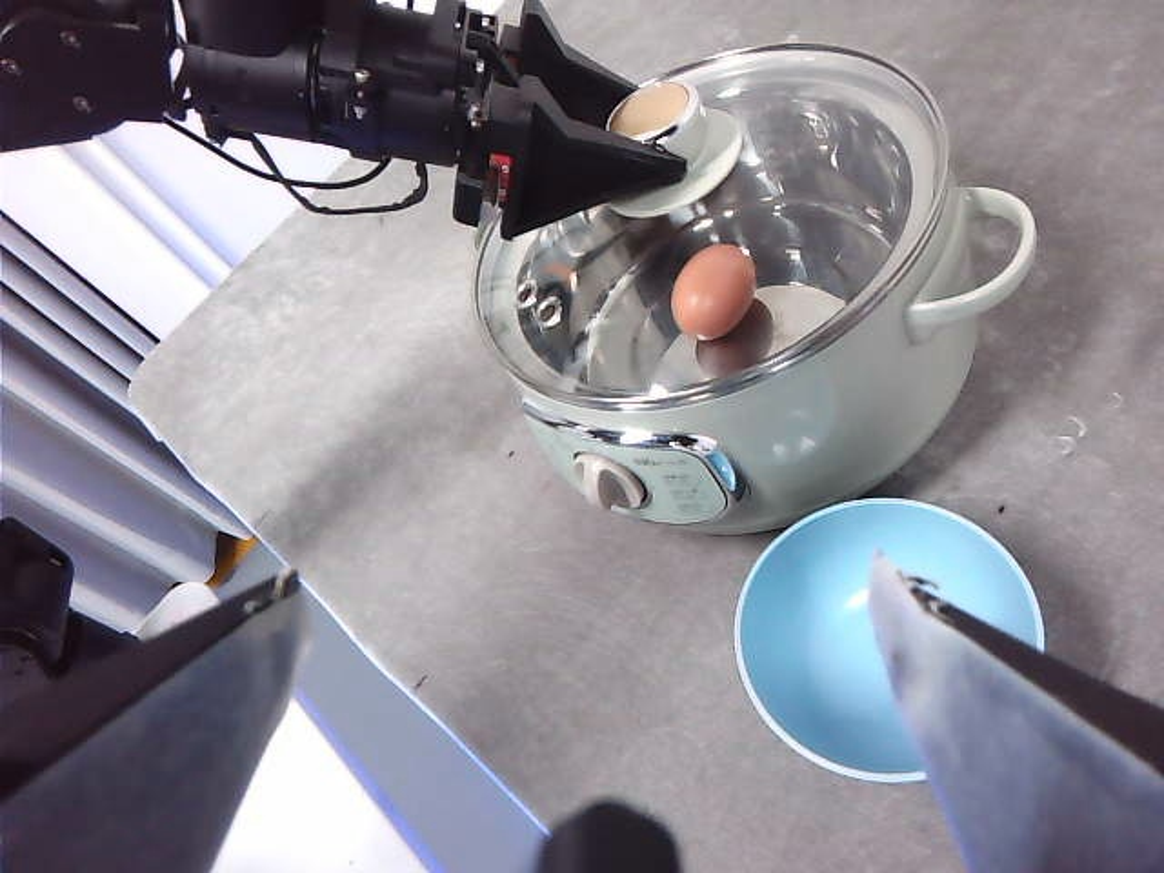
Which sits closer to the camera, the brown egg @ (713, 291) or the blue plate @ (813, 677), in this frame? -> the blue plate
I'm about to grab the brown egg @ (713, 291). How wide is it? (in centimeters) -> around 5 centimeters
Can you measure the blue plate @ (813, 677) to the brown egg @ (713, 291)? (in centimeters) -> around 20 centimeters
